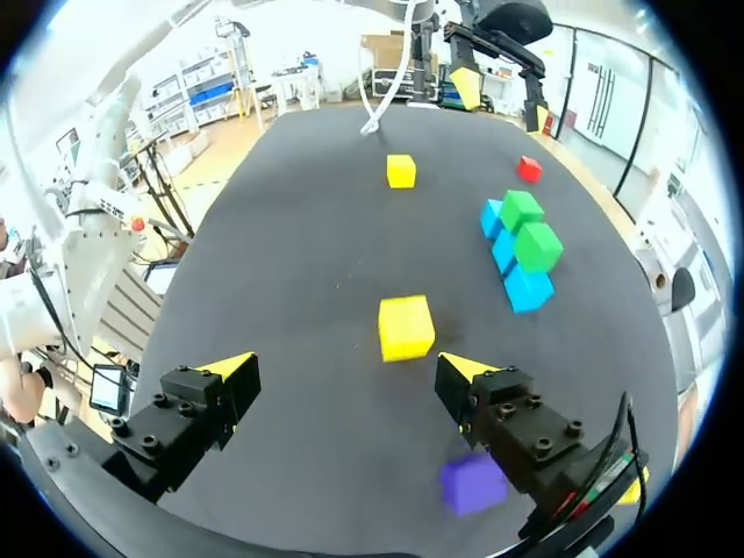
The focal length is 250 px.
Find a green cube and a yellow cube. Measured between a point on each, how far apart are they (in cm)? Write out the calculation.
Green cube: at (538, 249), depth ≈ 14.4 cm
Yellow cube: at (403, 319), depth ≈ 14.7 cm
Offset across the image ≈ 11.5 cm
Depth offset = 14.7 - 14.4 = 0.3 cm
Total distance = √(offset across the image² + depth offset²) = √(11.5² + 0.3²) = 11.5 cm
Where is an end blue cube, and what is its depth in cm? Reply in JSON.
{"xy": [492, 226], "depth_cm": 21.8}
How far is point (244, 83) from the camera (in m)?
2.88
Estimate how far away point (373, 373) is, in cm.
15.5
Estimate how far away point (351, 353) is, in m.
0.16
